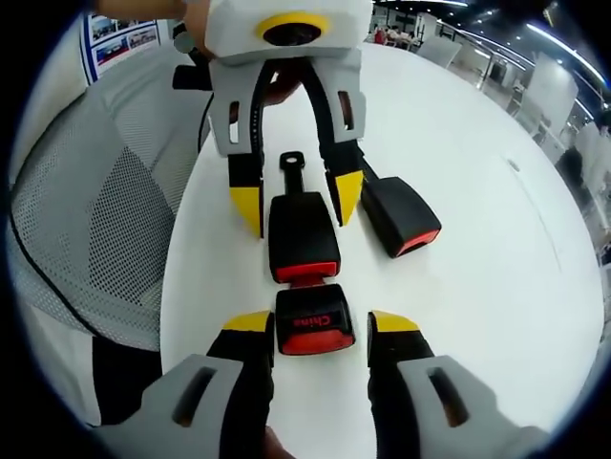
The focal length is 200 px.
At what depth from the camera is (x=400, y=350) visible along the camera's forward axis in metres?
0.07

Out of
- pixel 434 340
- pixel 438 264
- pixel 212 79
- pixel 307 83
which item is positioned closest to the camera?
pixel 212 79

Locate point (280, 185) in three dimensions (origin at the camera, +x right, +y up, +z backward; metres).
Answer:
(-0.034, 0.049, -0.219)

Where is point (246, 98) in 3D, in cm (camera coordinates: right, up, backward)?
(-3.9, 7.9, -10.0)

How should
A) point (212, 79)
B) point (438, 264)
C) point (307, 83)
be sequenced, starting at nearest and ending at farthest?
point (212, 79)
point (307, 83)
point (438, 264)

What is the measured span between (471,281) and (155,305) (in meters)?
0.32

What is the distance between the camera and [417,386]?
0.04 metres

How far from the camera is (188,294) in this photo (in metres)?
0.15

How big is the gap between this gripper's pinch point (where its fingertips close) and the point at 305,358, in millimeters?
36

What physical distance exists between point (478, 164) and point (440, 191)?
0.17 metres

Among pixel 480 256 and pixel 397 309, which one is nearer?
pixel 397 309

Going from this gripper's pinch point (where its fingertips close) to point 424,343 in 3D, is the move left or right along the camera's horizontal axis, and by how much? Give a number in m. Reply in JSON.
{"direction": "right", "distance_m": 0.046}

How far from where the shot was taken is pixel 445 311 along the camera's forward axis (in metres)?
0.14

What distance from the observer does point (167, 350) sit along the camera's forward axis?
0.12 m

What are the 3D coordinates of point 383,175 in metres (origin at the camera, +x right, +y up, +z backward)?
(0.089, 0.066, -0.232)

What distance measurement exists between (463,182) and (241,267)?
0.32 meters

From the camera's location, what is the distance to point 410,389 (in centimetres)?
4.4

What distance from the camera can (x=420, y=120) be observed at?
32.5cm

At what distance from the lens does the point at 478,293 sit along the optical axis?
5.94 inches

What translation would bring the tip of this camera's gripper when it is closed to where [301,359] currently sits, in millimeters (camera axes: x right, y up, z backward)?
(-11, -35, -4)

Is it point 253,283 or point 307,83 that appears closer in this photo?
point 307,83

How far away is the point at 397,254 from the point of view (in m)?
0.16

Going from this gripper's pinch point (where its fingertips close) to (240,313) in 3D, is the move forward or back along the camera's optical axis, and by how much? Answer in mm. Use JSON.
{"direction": "forward", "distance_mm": 22}

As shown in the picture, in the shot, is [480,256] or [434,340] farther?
[480,256]

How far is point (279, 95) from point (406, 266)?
0.588ft

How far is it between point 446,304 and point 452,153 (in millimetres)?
271

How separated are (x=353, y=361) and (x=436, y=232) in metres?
0.13
